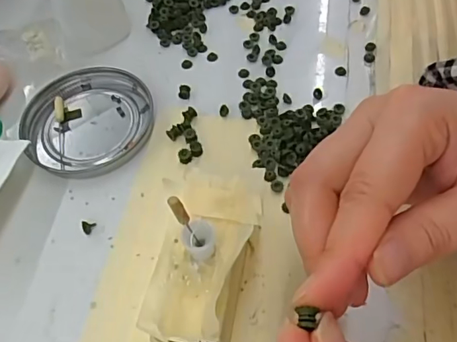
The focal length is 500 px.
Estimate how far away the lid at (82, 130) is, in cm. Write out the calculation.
Endpoints: (18, 124), (154, 124)
Actual span ~ 8.4 cm
Span in the image = 154 - 18 = 136 px
Distance from the camera = focal length * actual span / span in the image = 500 * 8.4 / 136 = 30.9 cm
